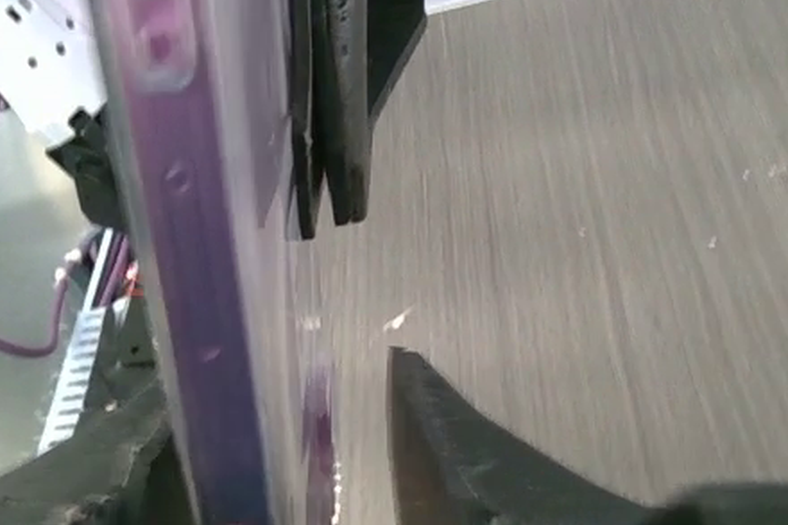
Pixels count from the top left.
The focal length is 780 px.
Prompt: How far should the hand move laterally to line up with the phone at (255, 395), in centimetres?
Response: Left by 0.3 cm.

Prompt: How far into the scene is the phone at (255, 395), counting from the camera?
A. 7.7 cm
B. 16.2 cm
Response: A.

